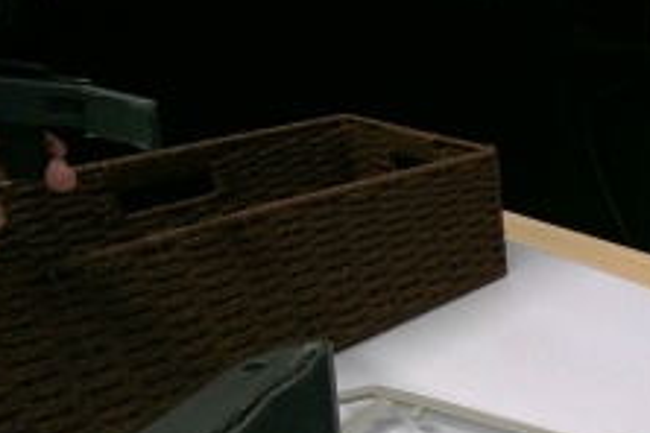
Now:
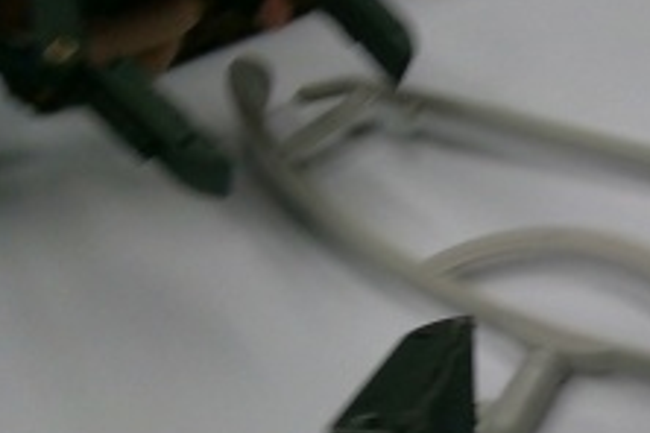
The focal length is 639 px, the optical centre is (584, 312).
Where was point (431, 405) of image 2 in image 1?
on the gripper
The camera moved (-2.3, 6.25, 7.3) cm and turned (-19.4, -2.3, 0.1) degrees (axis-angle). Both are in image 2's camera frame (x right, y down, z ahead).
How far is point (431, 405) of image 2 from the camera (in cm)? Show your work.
In image 1: it moves with the camera, so can't triangulate
Depth by eye ~ 7.8 cm
